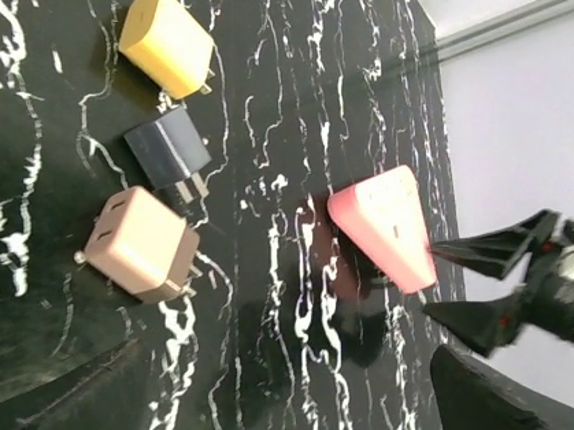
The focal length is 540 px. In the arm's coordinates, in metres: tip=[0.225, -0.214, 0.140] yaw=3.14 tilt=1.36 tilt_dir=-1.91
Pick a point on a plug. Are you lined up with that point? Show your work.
Plug: pixel (165, 40)
Going straight down, the gripper lands at: (24, 390)
Gap right in the image ≈ 0.027 m
Gap up in the image ≈ 0.185 m
Image right, in the arm's axes = (cos(yaw), sin(yaw)) = (cos(3.14), sin(3.14)) = (-1.000, 0.002)
Image up, in the arm's axes = (-sin(yaw), cos(yaw)) = (-0.002, -1.000)
Move = gap right × image right + gap up × image up = 0.027 × (-1.000, 0.002) + 0.185 × (-0.002, -1.000) = (-0.027, -0.185) m
New position = tip + move = (0.225, -0.214) + (-0.027, -0.185) = (0.198, -0.399) m
Length of the move = √((-0.027)² + (-0.185)²) = 0.187 m
Lined up (within 0.02 m)? 0.187 ≥ 0.02, so no
